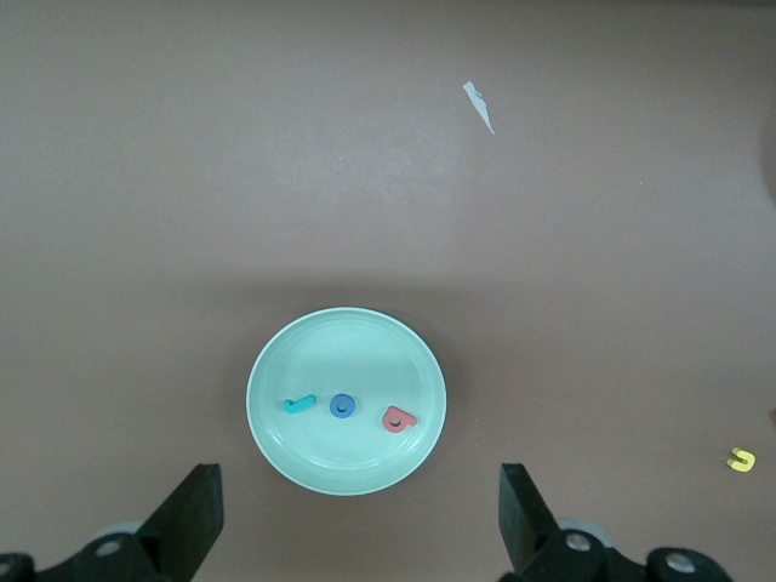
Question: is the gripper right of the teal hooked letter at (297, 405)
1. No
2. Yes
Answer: 2. Yes

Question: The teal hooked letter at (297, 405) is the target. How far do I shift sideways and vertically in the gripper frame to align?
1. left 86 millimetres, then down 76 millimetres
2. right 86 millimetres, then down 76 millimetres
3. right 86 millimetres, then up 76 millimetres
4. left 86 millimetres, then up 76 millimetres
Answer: 1. left 86 millimetres, then down 76 millimetres

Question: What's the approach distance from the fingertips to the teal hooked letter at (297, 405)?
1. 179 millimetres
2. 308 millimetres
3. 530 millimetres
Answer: 2. 308 millimetres

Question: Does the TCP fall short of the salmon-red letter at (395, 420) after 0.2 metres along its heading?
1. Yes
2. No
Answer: 1. Yes

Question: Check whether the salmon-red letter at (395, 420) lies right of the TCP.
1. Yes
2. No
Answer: 1. Yes

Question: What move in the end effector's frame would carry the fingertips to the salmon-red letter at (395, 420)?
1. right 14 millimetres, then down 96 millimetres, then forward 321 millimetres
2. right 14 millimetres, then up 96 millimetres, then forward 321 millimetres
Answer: 1. right 14 millimetres, then down 96 millimetres, then forward 321 millimetres

